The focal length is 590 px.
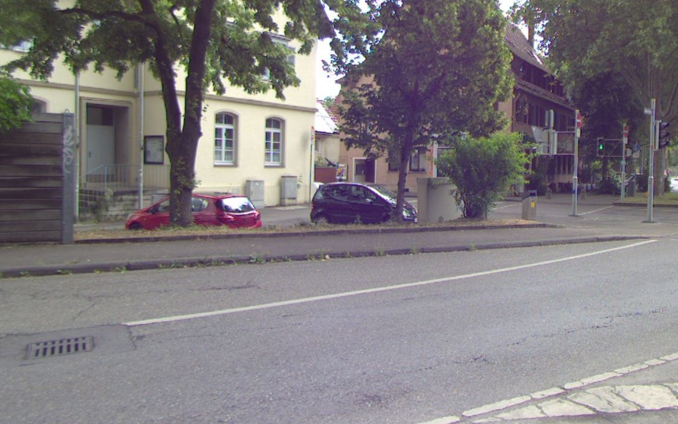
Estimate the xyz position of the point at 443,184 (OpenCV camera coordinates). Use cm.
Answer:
(305, -75, 1711)

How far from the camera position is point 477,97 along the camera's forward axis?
13.3 m

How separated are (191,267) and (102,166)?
1833 centimetres

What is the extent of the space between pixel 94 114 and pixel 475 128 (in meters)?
19.8

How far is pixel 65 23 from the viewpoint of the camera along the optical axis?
40.0 ft

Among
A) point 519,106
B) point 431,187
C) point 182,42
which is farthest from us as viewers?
point 519,106

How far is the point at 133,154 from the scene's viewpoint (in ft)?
83.4

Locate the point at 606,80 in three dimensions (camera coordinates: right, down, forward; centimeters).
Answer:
(1810, -848, 3818)

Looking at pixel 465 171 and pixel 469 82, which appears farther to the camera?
pixel 465 171

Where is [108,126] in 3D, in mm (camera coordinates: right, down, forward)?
(-9332, -3417, 25417)

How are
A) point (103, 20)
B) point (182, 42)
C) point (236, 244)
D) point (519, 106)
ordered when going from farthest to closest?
point (519, 106)
point (182, 42)
point (103, 20)
point (236, 244)

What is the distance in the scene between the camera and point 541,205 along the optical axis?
1021 inches

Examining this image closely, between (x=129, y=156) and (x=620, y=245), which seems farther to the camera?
(x=129, y=156)

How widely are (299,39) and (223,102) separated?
13.2 m

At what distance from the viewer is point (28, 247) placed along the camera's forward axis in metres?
9.41

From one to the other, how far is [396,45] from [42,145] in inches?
282

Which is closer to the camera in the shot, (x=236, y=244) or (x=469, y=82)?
(x=236, y=244)

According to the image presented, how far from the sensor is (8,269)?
836cm

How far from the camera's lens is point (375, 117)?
15619mm

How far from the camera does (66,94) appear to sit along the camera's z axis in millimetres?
23214

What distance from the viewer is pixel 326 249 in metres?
10.2

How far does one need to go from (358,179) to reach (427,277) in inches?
1363

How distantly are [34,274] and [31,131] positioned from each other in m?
3.03
